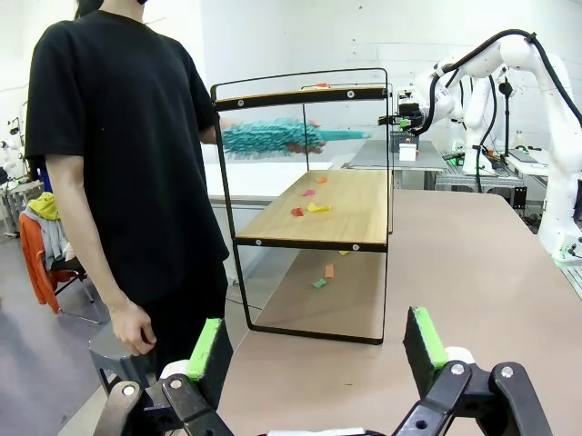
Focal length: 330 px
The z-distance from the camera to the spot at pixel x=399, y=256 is 67.4 cm.
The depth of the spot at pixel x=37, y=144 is 42.9 cm.
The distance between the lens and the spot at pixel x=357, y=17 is 293.6 cm.
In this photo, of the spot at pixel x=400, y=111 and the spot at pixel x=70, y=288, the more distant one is the spot at pixel x=70, y=288.
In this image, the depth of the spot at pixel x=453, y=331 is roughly 43.9 cm.
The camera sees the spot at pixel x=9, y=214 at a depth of 336.2 cm.
